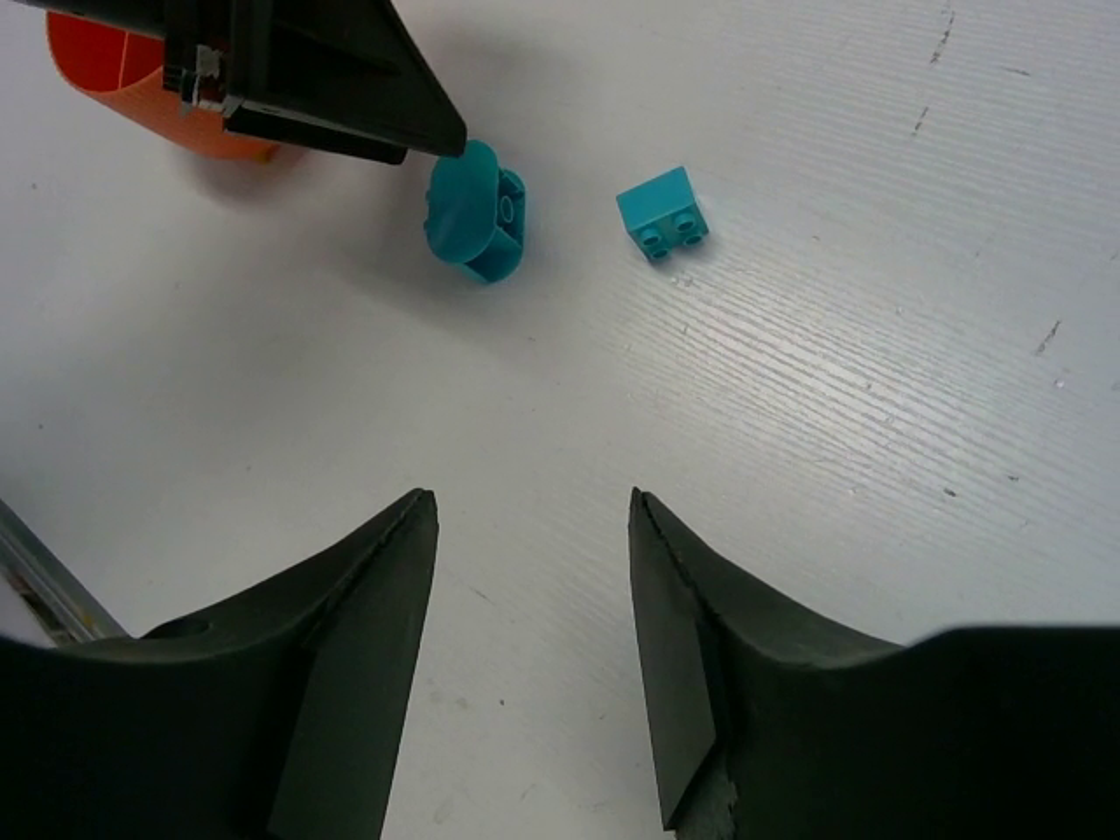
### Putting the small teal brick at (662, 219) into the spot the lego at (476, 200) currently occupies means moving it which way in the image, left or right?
left

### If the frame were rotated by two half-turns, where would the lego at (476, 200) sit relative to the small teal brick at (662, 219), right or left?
left

